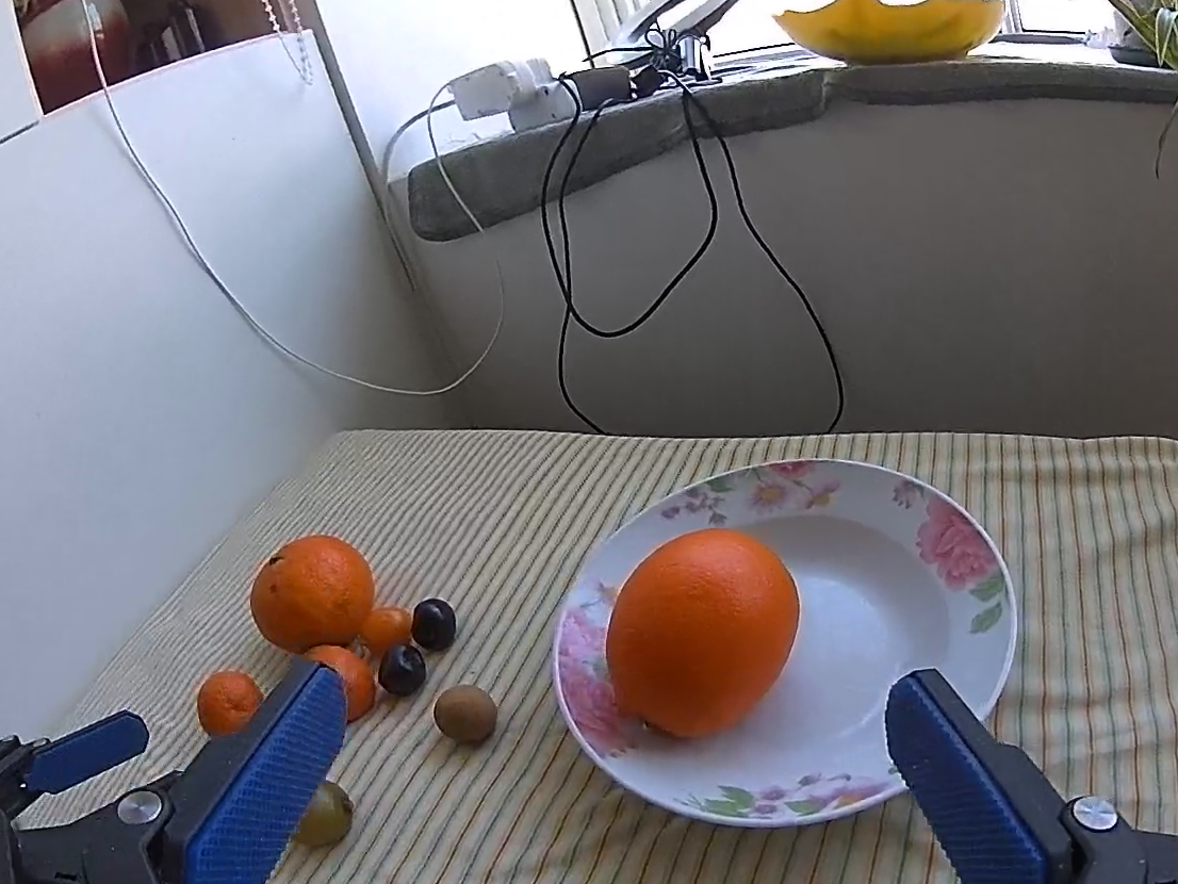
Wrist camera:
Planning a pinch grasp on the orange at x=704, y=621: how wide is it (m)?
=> around 0.062 meters
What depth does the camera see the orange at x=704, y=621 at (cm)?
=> around 20.4 centimeters
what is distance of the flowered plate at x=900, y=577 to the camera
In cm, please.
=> around 25.2 centimeters
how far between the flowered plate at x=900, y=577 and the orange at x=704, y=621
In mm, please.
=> around 102 millimeters
